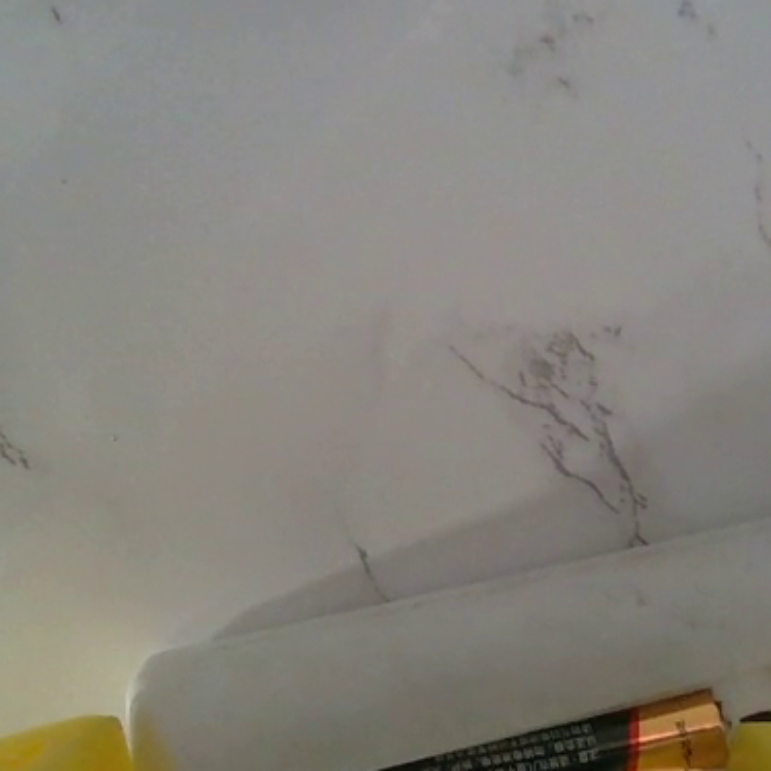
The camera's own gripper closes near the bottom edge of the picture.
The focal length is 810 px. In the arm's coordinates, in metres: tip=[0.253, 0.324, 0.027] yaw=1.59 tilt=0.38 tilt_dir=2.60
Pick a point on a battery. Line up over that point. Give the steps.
Battery: at (673, 739)
Going straight down, the gripper lands at: (427, 760)
Gap right in the picture ≈ 0.029 m
Gap up in the picture ≈ 0.001 m
Picture right, in the arm's axes = (cos(yaw), sin(yaw)) = (cos(1.59), sin(1.59)) = (-0.019, 1.000)
Picture up, in the arm's axes = (-sin(yaw), cos(yaw)) = (-1.000, -0.019)
Move = gap right · picture right + gap up · picture up = 0.029 · (-0.019, 1.000) + 0.001 · (-1.000, -0.019) = (-0.002, 0.029) m
Target = tip + move = (0.253, 0.324) + (-0.002, 0.029) = (0.251, 0.353) m
Distance to move = √((-0.002)² + 0.029²) = 0.029 m
Already lined up (within 0.02 m)? 0.029 ≥ 0.02, so no
